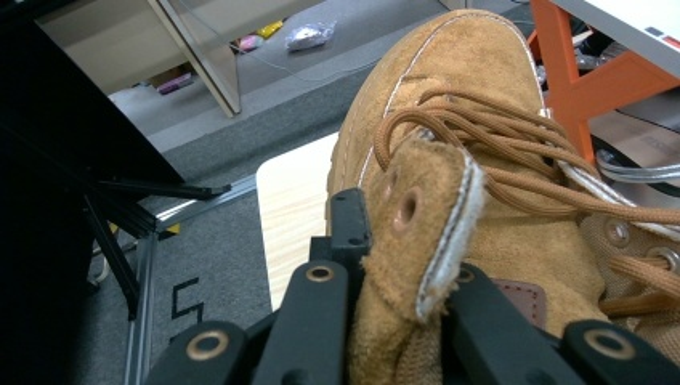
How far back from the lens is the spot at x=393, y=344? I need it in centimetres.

6.2cm

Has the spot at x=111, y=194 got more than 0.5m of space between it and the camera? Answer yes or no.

yes

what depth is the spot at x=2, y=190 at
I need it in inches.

39.0in

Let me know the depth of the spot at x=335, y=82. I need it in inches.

65.8in

